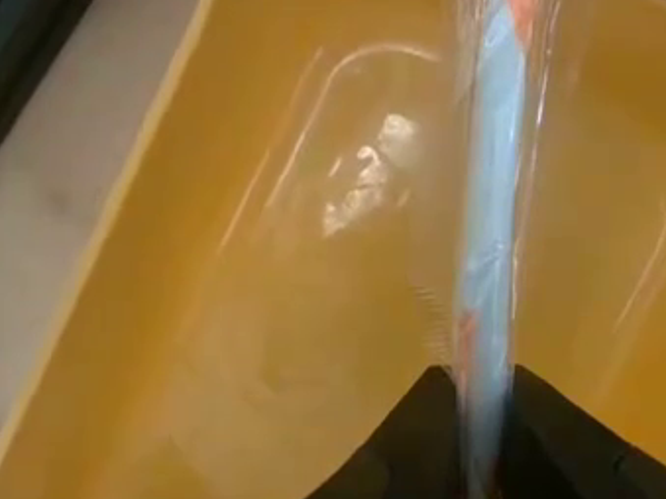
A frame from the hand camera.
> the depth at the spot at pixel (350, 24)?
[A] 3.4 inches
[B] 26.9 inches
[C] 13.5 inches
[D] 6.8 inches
D
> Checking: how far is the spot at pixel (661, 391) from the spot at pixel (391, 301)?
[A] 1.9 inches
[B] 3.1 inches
B
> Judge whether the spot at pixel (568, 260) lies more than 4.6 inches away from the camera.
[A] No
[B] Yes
B
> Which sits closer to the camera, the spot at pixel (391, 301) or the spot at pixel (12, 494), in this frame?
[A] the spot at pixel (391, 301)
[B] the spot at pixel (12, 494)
B
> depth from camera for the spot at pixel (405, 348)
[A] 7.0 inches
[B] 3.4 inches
A
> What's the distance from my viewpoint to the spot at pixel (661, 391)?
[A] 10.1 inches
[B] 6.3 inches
B
